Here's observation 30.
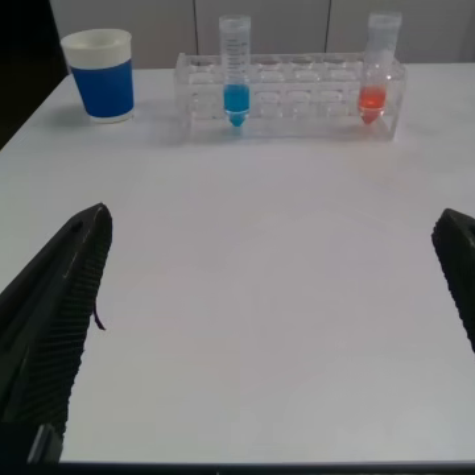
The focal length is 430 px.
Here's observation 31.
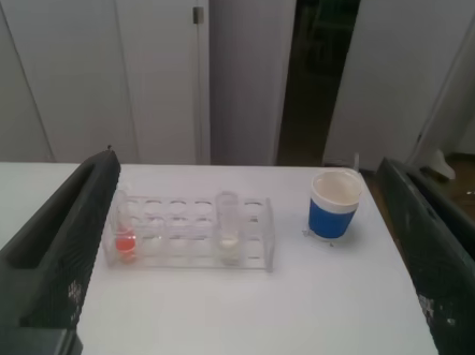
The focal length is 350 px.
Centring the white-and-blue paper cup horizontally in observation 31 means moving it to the left.
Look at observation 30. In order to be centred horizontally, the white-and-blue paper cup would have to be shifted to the right.
